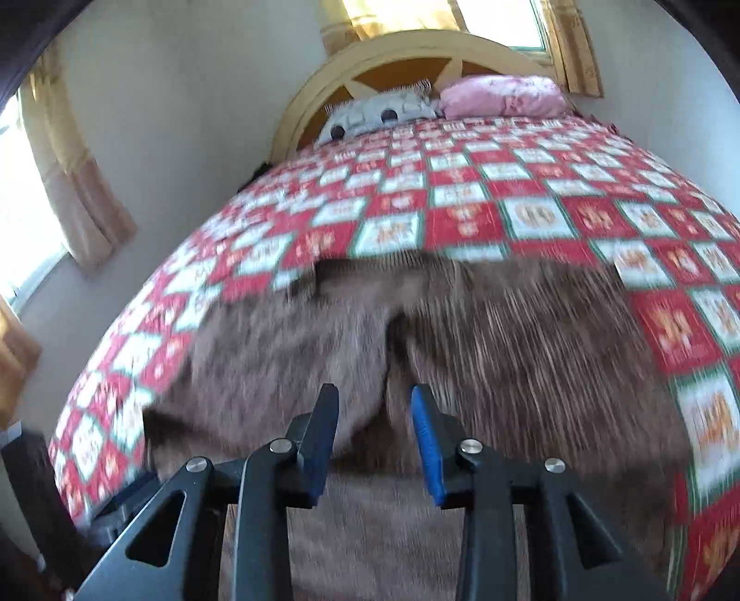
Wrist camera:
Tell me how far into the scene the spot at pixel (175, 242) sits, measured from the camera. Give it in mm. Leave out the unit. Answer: 1384
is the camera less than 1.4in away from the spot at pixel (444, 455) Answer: No
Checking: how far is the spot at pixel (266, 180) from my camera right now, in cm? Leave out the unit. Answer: 97.8
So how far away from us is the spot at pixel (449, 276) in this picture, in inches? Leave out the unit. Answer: 9.7
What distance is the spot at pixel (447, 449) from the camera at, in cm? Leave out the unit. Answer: 7.2
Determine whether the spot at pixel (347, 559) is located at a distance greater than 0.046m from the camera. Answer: Yes
